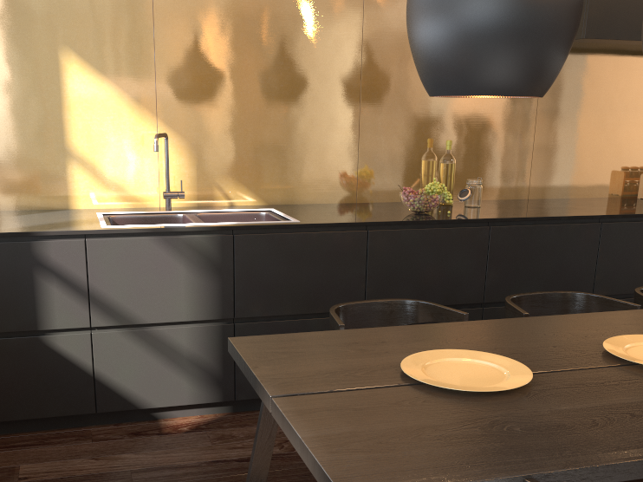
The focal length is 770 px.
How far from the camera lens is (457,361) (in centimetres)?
221

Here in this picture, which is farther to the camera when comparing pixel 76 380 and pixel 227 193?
pixel 227 193

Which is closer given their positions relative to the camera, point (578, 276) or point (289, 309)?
point (289, 309)

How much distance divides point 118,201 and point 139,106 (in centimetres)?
48

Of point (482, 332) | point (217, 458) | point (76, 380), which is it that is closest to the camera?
point (482, 332)

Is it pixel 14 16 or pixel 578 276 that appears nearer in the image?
pixel 14 16

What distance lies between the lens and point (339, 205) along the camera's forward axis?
4.14 metres

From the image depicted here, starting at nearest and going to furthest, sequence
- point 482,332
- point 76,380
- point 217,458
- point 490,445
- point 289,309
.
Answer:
point 490,445
point 482,332
point 217,458
point 76,380
point 289,309

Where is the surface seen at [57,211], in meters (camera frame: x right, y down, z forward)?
(-1.29, -0.15, 3.73)

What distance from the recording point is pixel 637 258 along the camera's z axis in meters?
4.06

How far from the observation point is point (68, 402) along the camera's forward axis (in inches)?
128

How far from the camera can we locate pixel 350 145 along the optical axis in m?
4.21

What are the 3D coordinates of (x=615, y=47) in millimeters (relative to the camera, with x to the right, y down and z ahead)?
(1675, -1091, 4626)

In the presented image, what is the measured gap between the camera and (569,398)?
195 centimetres

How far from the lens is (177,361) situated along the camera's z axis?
3.37 meters

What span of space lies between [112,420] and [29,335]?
0.53 metres

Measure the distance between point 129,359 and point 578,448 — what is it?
2174mm

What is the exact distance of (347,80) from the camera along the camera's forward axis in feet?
13.6

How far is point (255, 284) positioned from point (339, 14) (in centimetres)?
154

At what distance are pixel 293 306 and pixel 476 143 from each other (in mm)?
1605

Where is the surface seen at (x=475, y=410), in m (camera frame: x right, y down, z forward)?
(0.37, 0.41, 1.85)

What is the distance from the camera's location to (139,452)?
3.07 metres

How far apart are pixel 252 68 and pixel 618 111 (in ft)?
7.25
